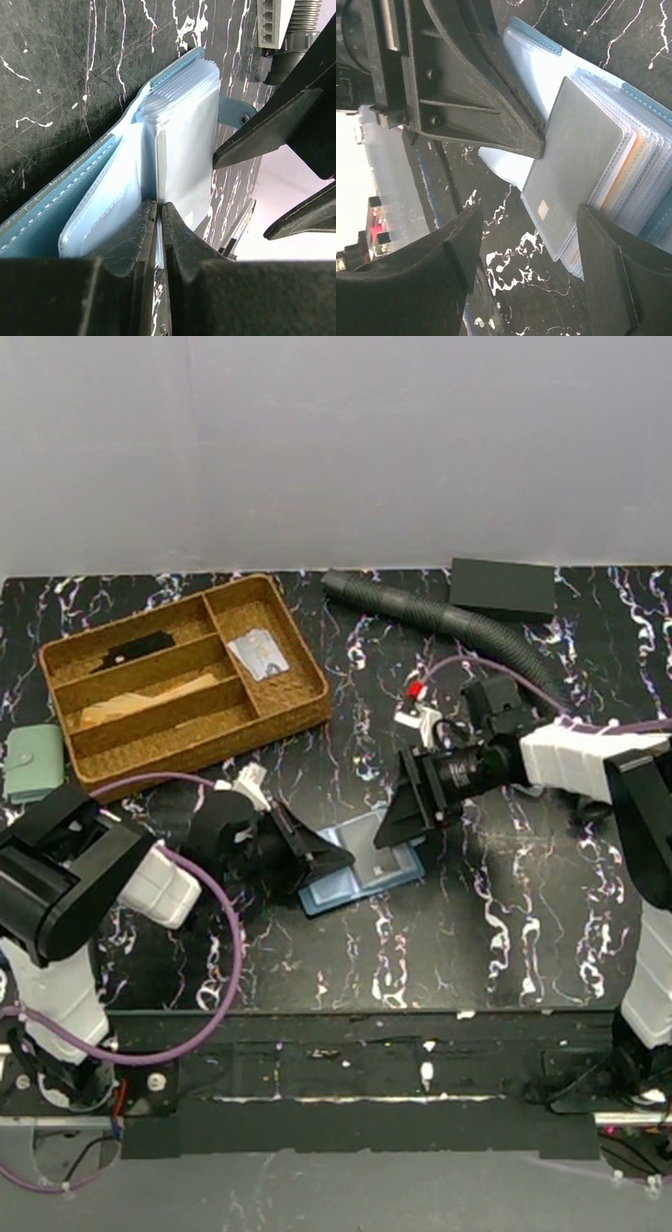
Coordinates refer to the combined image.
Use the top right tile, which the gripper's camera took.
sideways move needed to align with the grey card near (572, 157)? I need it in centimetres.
Probably 2.2 centimetres right.

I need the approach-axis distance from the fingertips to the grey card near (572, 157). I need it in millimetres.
About 24 millimetres along the axis.

